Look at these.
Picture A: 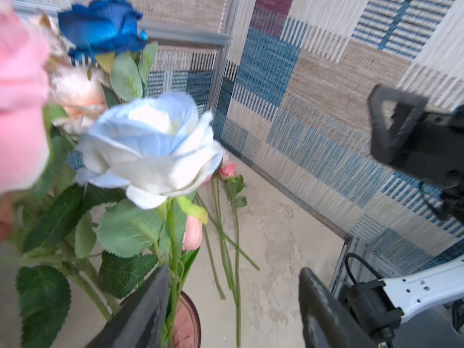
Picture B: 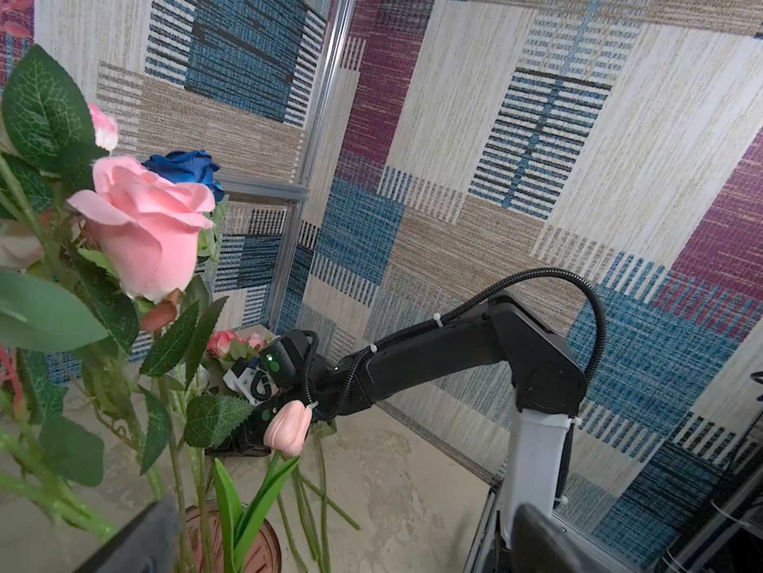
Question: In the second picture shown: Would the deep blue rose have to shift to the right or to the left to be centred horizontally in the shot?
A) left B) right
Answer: B

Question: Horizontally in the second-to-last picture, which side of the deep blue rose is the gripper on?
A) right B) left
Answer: A

